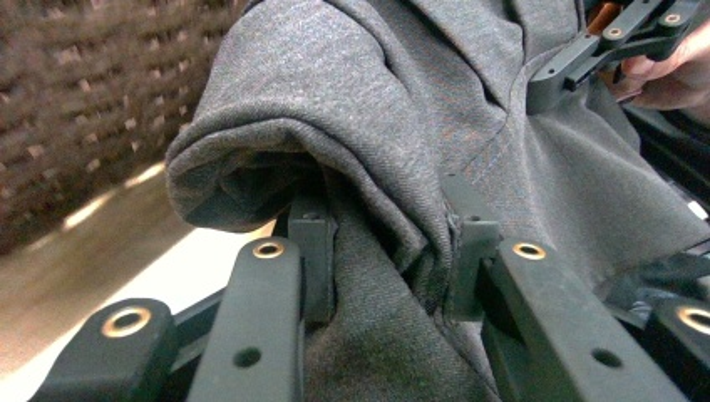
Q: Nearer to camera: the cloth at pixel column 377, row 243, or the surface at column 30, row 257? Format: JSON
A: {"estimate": "cloth at pixel column 377, row 243"}
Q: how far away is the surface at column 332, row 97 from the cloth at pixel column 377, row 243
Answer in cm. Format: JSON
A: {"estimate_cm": 3.3}
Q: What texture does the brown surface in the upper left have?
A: It has a bumpy, woven-looking texture.
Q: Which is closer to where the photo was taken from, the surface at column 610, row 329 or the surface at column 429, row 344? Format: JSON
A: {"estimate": "surface at column 610, row 329"}
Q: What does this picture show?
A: A dark gripper holds a bunched piece of grey fabric, while a hand and another dark jointed device are partly visible at the upper right.
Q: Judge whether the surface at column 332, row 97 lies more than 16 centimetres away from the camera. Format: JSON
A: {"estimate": false}
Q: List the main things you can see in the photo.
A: Grey fabric, dark gripper jaws, another jointed device, part of a hand, brown woven-looking surface
